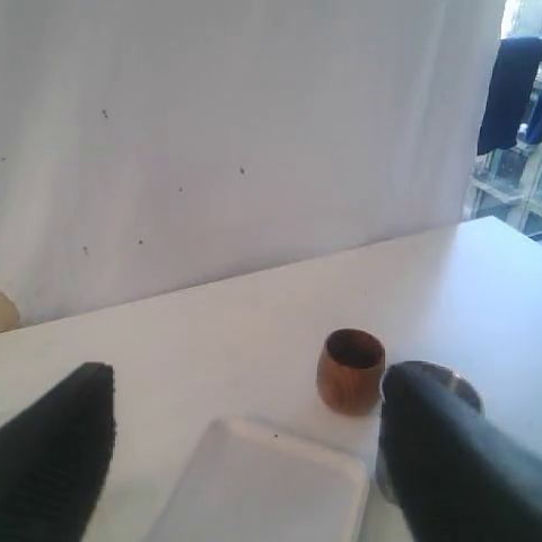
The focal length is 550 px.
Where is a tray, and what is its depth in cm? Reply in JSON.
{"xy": [265, 490], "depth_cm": 54.4}
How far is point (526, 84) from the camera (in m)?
1.505
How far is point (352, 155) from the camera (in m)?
0.820
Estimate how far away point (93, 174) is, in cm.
67.4
